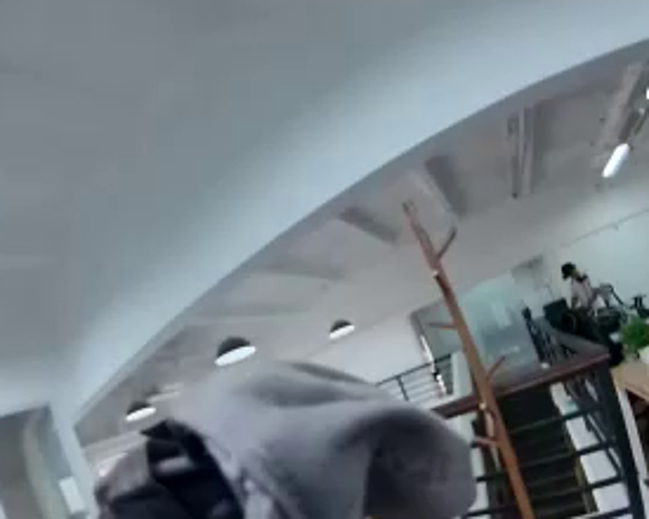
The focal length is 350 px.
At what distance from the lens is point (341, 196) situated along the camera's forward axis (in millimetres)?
1948

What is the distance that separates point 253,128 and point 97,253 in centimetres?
190.8

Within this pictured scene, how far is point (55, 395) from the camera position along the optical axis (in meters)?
3.42

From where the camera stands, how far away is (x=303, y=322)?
7804 millimetres

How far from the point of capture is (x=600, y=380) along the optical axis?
1.19 metres

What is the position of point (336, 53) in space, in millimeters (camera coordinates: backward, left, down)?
(-2075, -56, -1200)

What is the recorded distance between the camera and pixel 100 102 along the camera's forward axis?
2219mm

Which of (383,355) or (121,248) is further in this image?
(383,355)

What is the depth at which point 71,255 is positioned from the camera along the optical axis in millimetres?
3102

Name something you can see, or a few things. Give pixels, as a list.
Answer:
- cap (298, 463)

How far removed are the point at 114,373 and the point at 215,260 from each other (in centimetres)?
170.7

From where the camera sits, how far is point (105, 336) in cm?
310.7

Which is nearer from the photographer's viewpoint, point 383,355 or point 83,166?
point 83,166

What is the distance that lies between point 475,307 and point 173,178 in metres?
6.79

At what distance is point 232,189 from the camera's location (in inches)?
93.11

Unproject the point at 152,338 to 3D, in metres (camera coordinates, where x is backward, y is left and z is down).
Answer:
(-2.659, 1.376, 0.561)

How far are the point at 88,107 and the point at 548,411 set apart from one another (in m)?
7.16
